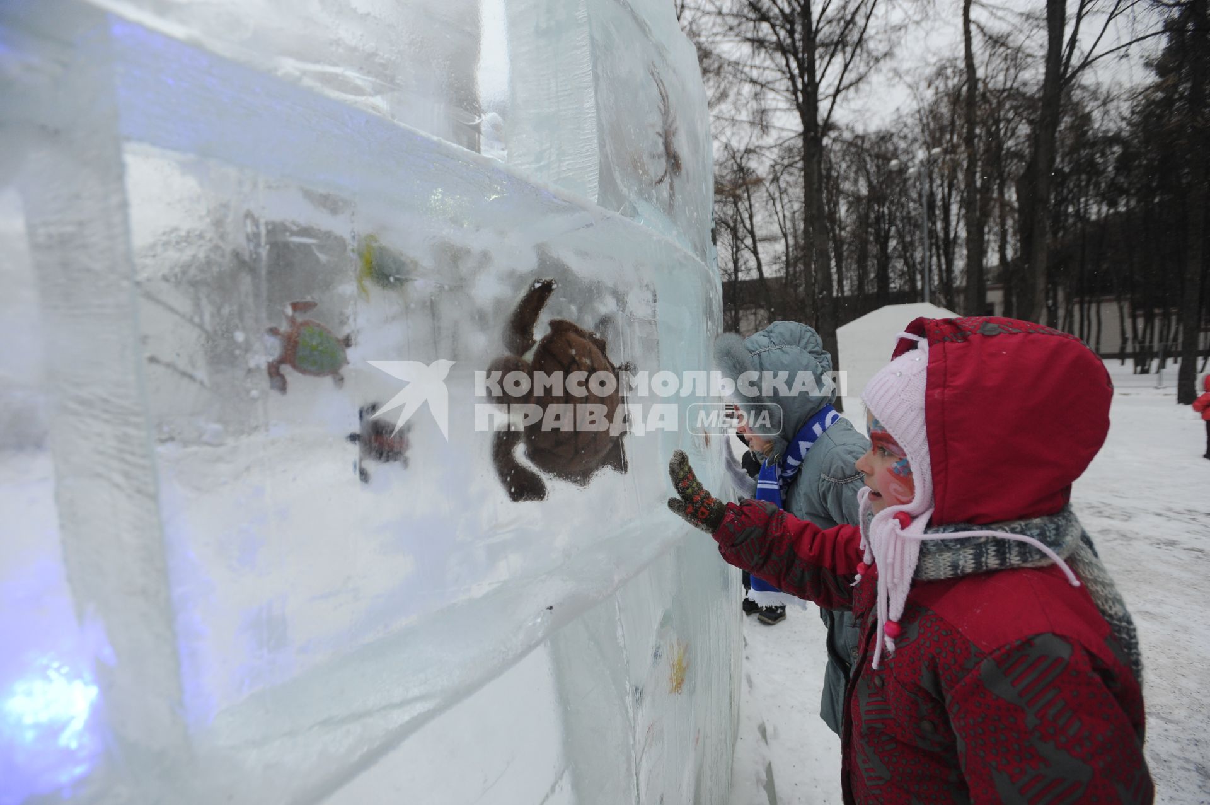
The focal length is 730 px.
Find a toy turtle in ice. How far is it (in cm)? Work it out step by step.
Location: (554, 442)
Edges: (544, 495), (549, 280)
Size in pixels = sqrt((549 - 544)**2 + (495 - 280)**2) = 215 px
Actual size ~ 25.8 cm
Distance from the camera = focal length * actual size / size in pixels = 730 * 25.8 / 215 = 87.6 cm
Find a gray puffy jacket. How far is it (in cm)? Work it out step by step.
Location: (817, 471)
Edges: (781, 322), (839, 732)
Size in pixels = sqrt((839 - 781)**2 + (732 - 322)**2) = 414 px
Actual size ~ 75.0 cm
Distance from the camera = focal length * actual size / size in pixels = 730 * 75.0 / 414 = 132.2 cm
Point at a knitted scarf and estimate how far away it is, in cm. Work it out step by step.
Location: (1031, 557)
Edges: (929, 528), (1125, 606)
Size in pixels = sqrt((1125 - 929)**2 + (606 - 528)**2) = 211 px
Actual size ~ 20.7 cm
Distance from the camera = focal length * actual size / size in pixels = 730 * 20.7 / 211 = 71.6 cm
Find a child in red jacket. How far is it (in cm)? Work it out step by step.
Location: (967, 577)
Edges: (923, 318), (1003, 802)
Size in pixels = sqrt((1003 - 923)**2 + (802 - 318)**2) = 491 px
Actual size ~ 48.3 cm
Distance from the camera = focal length * actual size / size in pixels = 730 * 48.3 / 491 = 71.8 cm
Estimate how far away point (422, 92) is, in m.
0.769
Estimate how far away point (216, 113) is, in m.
0.560
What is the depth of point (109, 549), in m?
0.523
